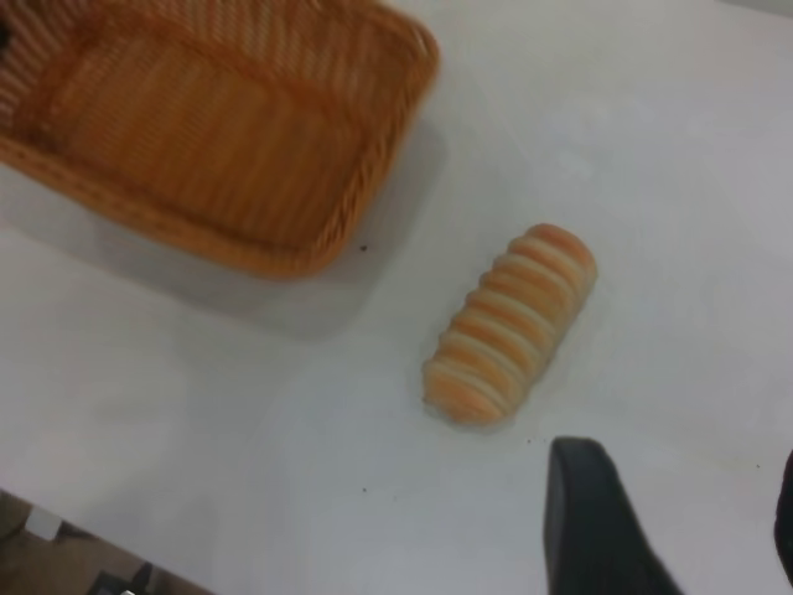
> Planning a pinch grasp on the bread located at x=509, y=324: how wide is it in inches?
Around 2.5 inches across.
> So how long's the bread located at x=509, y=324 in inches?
I'd put the bread located at x=509, y=324 at 5.6 inches.
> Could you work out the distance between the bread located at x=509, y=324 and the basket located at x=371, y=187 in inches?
I get 4.6 inches.
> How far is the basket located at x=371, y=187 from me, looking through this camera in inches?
Its depth is about 17.9 inches.
